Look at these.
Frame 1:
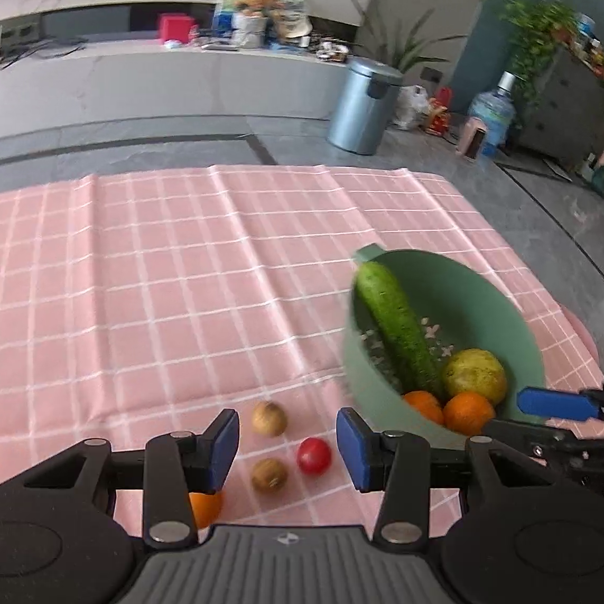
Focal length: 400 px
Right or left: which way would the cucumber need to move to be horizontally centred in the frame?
Left

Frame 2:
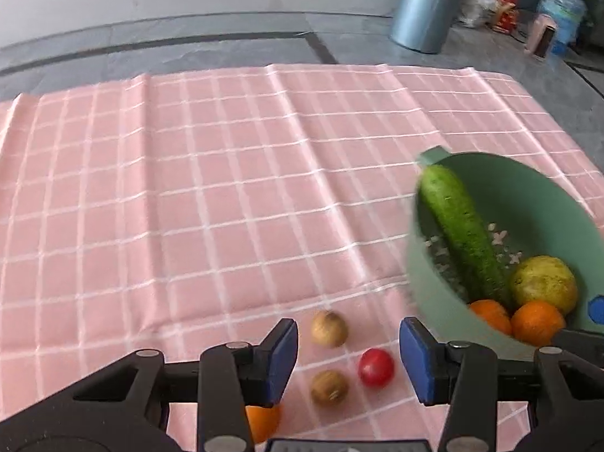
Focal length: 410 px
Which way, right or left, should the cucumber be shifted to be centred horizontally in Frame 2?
Left

